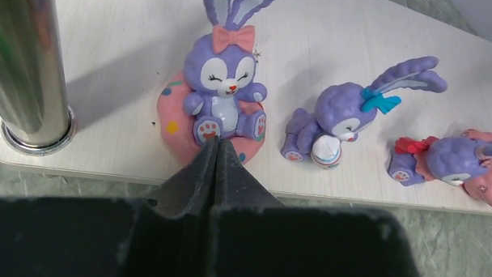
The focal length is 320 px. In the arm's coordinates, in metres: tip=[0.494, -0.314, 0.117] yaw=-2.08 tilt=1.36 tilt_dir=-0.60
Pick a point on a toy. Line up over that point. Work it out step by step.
Toy: pixel (458, 160)
Spot straight below the gripper: (199, 162)
Gap right in the image ~ 0.150 m
Gap up in the image ~ 0.007 m
Image right, in the arm's axes = (cos(yaw), sin(yaw)) = (cos(-2.08), sin(-2.08)) = (-0.487, -0.873)
Image up, in the arm's axes = (-sin(yaw), cos(yaw)) = (0.873, -0.487)
Move = gap right * image right + gap up * image up = 0.150 * (-0.487, -0.873) + 0.007 * (0.873, -0.487) = (-0.067, -0.134) m
Goal = tip + move = (0.494, -0.314) + (-0.067, -0.134) = (0.427, -0.448) m
Length of the move = sqrt((-0.067)**2 + (-0.134)**2) = 0.150 m
Lined up to begin with (within 0.02 m)? 0.150 >= 0.02, so no
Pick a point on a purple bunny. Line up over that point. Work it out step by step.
Purple bunny: pixel (219, 69)
Spot straight below the gripper: (199, 162)
Gap right in the image ~ -0.009 m (as if seen from straight overhead; perspective puts the point's pixel right of the landing spot)
Gap up in the image ~ 0.027 m
Image right, in the arm's axes = (cos(yaw), sin(yaw)) = (cos(-2.08), sin(-2.08)) = (-0.487, -0.873)
Image up, in the arm's axes = (-sin(yaw), cos(yaw)) = (0.873, -0.487)
Move = gap right * image right + gap up * image up = -0.009 * (-0.487, -0.873) + 0.027 * (0.873, -0.487) = (0.028, -0.005) m
Goal = tip + move = (0.494, -0.314) + (0.028, -0.005) = (0.522, -0.319) m
Length of the move = sqrt(0.028**2 + (-0.005)**2) = 0.028 m
Lined up to begin with (within 0.02 m)? 0.028 >= 0.02, so no
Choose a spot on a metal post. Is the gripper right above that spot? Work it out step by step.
Metal post: pixel (18, 59)
Spot straight below the gripper: (199, 162)
Gap right in the image ~ -0.075 m
Gap up in the image ~ -0.003 m
Image right, in the arm's axes = (cos(yaw), sin(yaw)) = (cos(-2.08), sin(-2.08)) = (-0.487, -0.873)
Image up, in the arm's axes = (-sin(yaw), cos(yaw)) = (0.873, -0.487)
Move = gap right * image right + gap up * image up = -0.075 * (-0.487, -0.873) + (-0.003) * (0.873, -0.487) = (0.034, 0.067) m
Goal = tip + move = (0.494, -0.314) + (0.034, 0.067) = (0.528, -0.247) m
Length of the move = sqrt(0.034**2 + 0.067**2) = 0.075 m
Lined up (within 0.02 m)? 0.075 >= 0.02, so no
